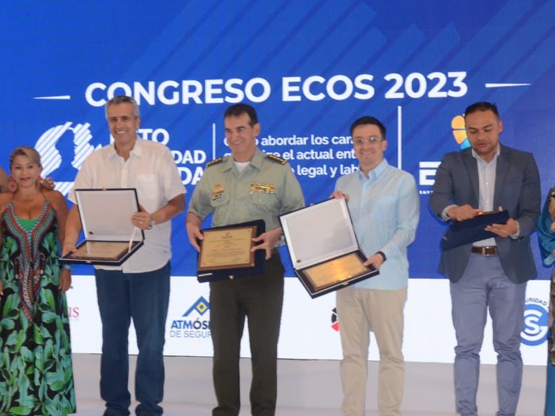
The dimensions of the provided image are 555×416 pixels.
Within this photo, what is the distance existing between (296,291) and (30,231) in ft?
5.65

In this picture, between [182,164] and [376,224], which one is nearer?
[376,224]

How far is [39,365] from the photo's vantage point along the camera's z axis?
17.2ft

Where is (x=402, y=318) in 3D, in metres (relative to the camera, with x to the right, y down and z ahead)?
(0.61, 0.55, 4.99)

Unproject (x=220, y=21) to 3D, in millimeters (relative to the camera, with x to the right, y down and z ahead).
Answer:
(-350, -1158, 6277)

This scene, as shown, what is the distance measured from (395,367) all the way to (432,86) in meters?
1.81

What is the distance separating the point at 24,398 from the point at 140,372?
1.99 feet

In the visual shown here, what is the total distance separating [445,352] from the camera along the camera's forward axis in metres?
5.95

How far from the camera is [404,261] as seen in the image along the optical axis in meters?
5.00

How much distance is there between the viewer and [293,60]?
6.15 meters

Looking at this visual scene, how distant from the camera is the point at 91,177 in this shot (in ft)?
17.7

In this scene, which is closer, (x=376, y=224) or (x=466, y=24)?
(x=376, y=224)

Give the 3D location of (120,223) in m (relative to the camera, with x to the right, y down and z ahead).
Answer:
(-0.79, 0.08, 5.15)

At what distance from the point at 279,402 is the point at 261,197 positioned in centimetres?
166

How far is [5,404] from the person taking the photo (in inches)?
207

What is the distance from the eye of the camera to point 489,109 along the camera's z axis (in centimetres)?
486

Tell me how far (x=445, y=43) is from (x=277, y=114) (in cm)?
109

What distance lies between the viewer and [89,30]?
6472 millimetres

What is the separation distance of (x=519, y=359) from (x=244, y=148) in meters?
1.69

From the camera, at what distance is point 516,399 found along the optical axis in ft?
16.3

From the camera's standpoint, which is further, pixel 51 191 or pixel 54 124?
pixel 54 124
